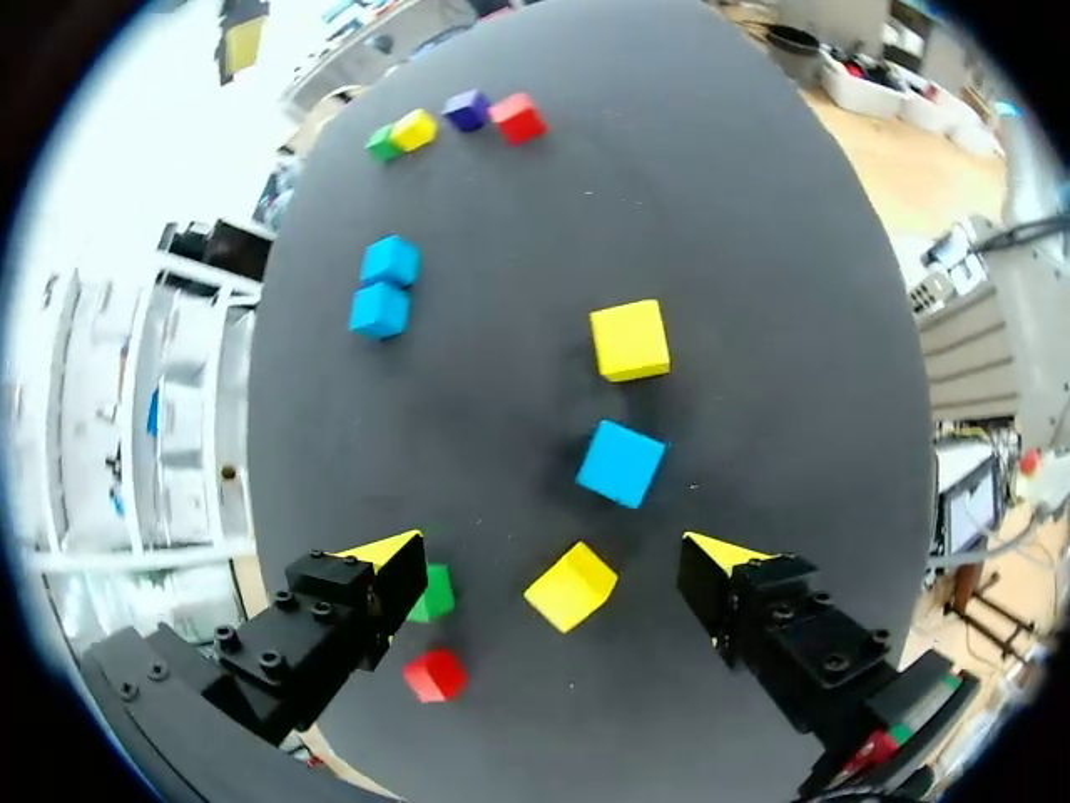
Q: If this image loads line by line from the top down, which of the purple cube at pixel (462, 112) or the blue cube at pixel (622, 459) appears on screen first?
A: the purple cube
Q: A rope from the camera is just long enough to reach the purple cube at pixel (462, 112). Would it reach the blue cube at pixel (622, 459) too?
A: yes
